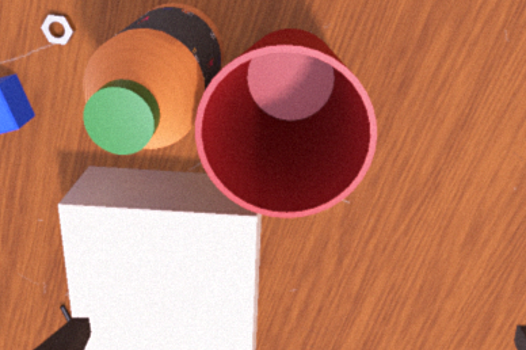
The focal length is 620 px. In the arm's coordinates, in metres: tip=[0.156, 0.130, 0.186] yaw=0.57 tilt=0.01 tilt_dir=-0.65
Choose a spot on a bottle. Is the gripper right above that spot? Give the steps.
Bottle: at (151, 79)
Spot straight below the gripper: (304, 45)
Offset right in the picture: about -0.068 m
Offset up in the picture: about -0.005 m
Picture right, in the arm's axes = (cos(yaw), sin(yaw)) = (cos(0.57), sin(0.57)) = (0.842, 0.540)
Picture up, in the arm's axes = (-sin(yaw), cos(yaw)) = (-0.540, 0.842)
Move = offset right * picture right + offset up * picture up = -0.068 * (0.842, 0.540) + (-0.005) * (-0.540, 0.842) = (-0.055, -0.041) m
Goal = tip + move = (0.156, 0.130) + (-0.055, -0.041) = (0.101, 0.089) m
Length of the move = sqrt((-0.055)^2 + (-0.041)^2) = 0.069 m
Lined up (within 0.02 m)? 0.069 >= 0.02, so no
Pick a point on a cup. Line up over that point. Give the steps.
Cup: at (286, 126)
Spot straight below the gripper: (304, 45)
Offset right in the picture: about -0.011 m
Offset up in the picture: about -0.062 m
Picture right, in the arm's axes = (cos(yaw), sin(yaw)) = (cos(0.57), sin(0.57)) = (0.842, 0.540)
Picture up, in the arm's axes = (-sin(yaw), cos(yaw)) = (-0.540, 0.842)
Move = offset right * picture right + offset up * picture up = -0.011 * (0.842, 0.540) + (-0.062) * (-0.540, 0.842) = (0.024, -0.058) m
Goal = tip + move = (0.156, 0.130) + (0.024, -0.058) = (0.180, 0.072) m
Length of the move = sqrt(0.024^2 + (-0.058)^2) = 0.063 m
Lined up already (within 0.02 m)? 0.063 >= 0.02, so no
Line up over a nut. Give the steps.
Nut: at (50, 29)
Spot straight below the gripper: (304, 45)
Offset right in the picture: about -0.155 m
Offset up in the picture: about -0.005 m (measured parallel to the ground, though from here the point appears above the landing spot)
Picture right, in the arm's axes = (cos(yaw), sin(yaw)) = (cos(0.57), sin(0.57)) = (0.842, 0.540)
Picture up, in the arm's axes = (-sin(yaw), cos(yaw)) = (-0.540, 0.842)
Move = offset right * picture right + offset up * picture up = -0.155 * (0.842, 0.540) + (-0.005) * (-0.540, 0.842) = (-0.128, -0.088) m
Goal = tip + move = (0.156, 0.130) + (-0.128, -0.088) = (0.028, 0.042) m
Length of the move = sqrt((-0.128)^2 + (-0.088)^2) = 0.155 m
Lined up already (within 0.02 m)? 0.155 >= 0.02, so no
